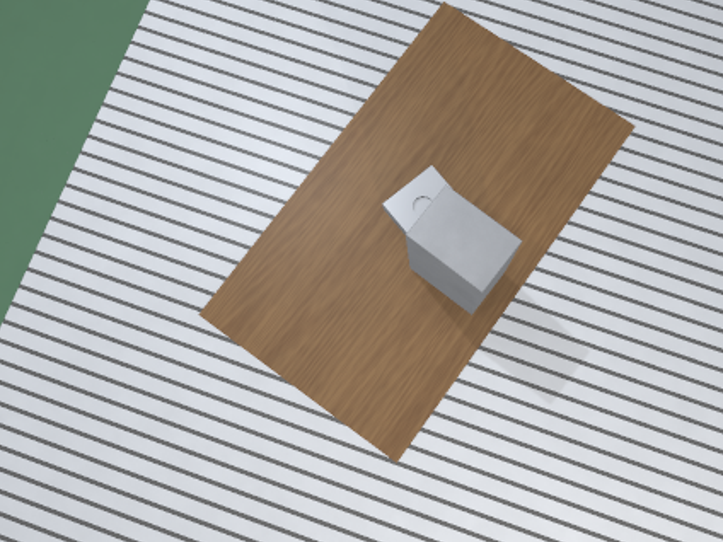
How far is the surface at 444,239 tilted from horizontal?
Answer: About 0 degrees
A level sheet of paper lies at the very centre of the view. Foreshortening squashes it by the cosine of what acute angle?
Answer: About 13 degrees
